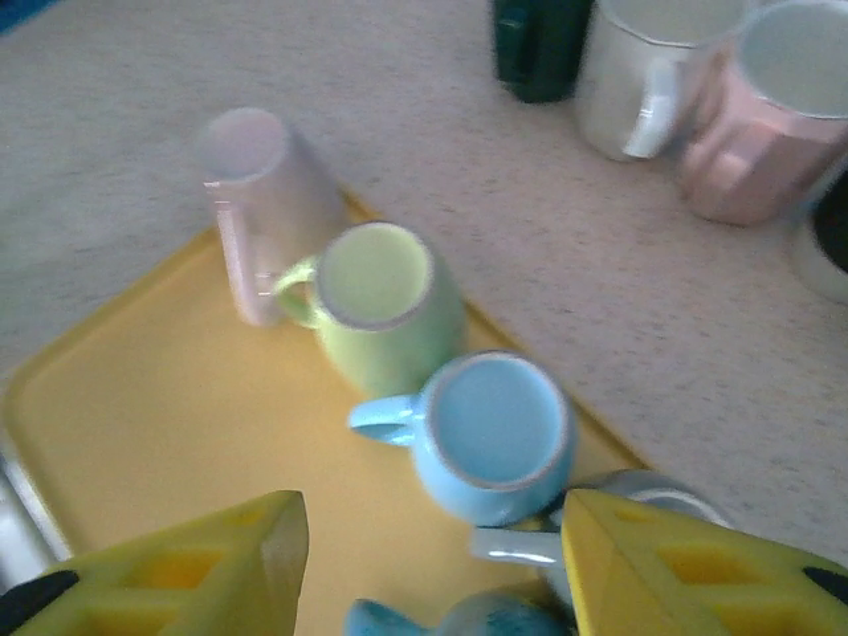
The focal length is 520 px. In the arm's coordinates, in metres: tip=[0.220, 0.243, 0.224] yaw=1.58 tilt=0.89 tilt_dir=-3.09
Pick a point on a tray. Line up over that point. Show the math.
Tray: pixel (168, 411)
Spot straight below the gripper: (457, 545)
Offset right in the picture: about -0.179 m
Offset up in the picture: about 0.080 m
Picture right, in the arm's axes = (cos(yaw), sin(yaw)) = (cos(1.58), sin(1.58)) = (-0.009, 1.000)
Picture up, in the arm's axes = (-sin(yaw), cos(yaw)) = (-1.000, -0.009)
Move = offset right * picture right + offset up * picture up = -0.179 * (-0.009, 1.000) + 0.080 * (-1.000, -0.009) = (-0.078, -0.180) m
Goal = tip + move = (0.220, 0.243) + (-0.078, -0.180) = (0.142, 0.063) m
Distance to move = sqrt((-0.078)^2 + (-0.180)^2) = 0.196 m
Lined up already (within 0.02 m)? 0.196 >= 0.02, so no
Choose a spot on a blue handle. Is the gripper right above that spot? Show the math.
Blue handle: pixel (387, 420)
Spot straight below the gripper: (457, 545)
Offset right in the picture: about -0.030 m
Offset up in the picture: about 0.051 m
Picture right, in the arm's axes = (cos(yaw), sin(yaw)) = (cos(1.58), sin(1.58)) = (-0.009, 1.000)
Picture up, in the arm's axes = (-sin(yaw), cos(yaw)) = (-1.000, -0.009)
Move = offset right * picture right + offset up * picture up = -0.030 * (-0.009, 1.000) + 0.051 * (-1.000, -0.009) = (-0.051, -0.030) m
Goal = tip + move = (0.220, 0.243) + (-0.051, -0.030) = (0.169, 0.213) m
Distance to move = sqrt((-0.051)^2 + (-0.030)^2) = 0.059 m
Lined up (within 0.02 m)? 0.059 >= 0.02, so no
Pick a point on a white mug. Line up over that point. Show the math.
White mug: pixel (278, 204)
Spot straight below the gripper: (457, 545)
Offset right in the picture: about -0.088 m
Offset up in the picture: about 0.168 m
Picture right, in the arm's axes = (cos(yaw), sin(yaw)) = (cos(1.58), sin(1.58)) = (-0.009, 1.000)
Picture up, in the arm's axes = (-sin(yaw), cos(yaw)) = (-1.000, -0.009)
Move = offset right * picture right + offset up * picture up = -0.088 * (-0.009, 1.000) + 0.168 * (-1.000, -0.009) = (-0.167, -0.090) m
Goal = tip + move = (0.220, 0.243) + (-0.167, -0.090) = (0.053, 0.153) m
Distance to move = sqrt((-0.167)^2 + (-0.090)^2) = 0.190 m
Lined up already (within 0.02 m)? 0.190 >= 0.02, so no
